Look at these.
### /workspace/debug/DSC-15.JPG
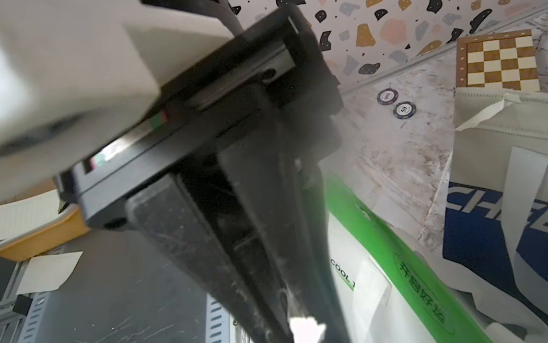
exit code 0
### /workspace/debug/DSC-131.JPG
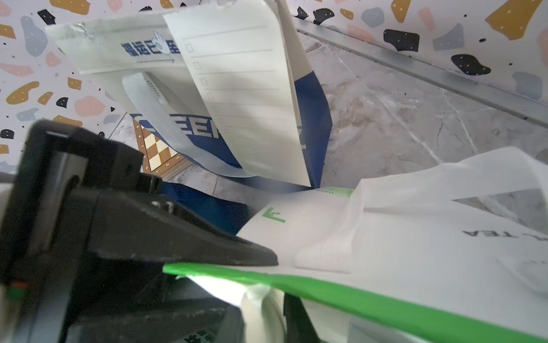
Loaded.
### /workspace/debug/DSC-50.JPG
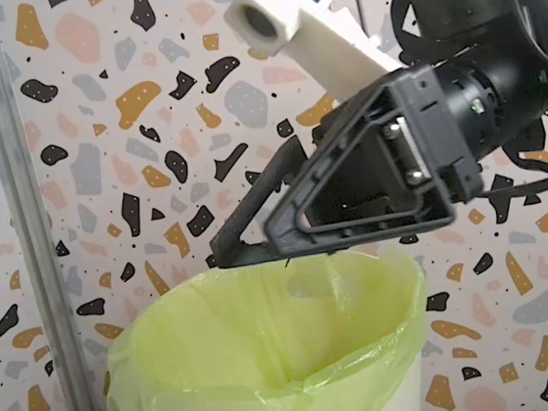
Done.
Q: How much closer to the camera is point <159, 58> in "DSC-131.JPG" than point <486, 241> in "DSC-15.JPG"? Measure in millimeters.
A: 152 mm
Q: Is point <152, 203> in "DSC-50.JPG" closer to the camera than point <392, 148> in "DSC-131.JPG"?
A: no
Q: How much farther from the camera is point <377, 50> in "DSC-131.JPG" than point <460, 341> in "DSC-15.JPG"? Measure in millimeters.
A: 215 mm
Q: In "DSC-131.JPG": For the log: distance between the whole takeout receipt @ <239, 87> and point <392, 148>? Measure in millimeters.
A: 265 mm
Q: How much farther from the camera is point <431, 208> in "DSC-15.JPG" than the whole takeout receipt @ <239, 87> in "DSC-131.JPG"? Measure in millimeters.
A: 347 mm
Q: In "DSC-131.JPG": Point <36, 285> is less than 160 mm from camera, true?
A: yes
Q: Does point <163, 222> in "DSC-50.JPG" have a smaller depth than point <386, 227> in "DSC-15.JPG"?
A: no
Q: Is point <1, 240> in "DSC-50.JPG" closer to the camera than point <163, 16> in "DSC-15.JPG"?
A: no
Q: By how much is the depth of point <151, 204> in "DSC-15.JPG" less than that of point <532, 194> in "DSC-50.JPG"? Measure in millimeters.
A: 546 mm
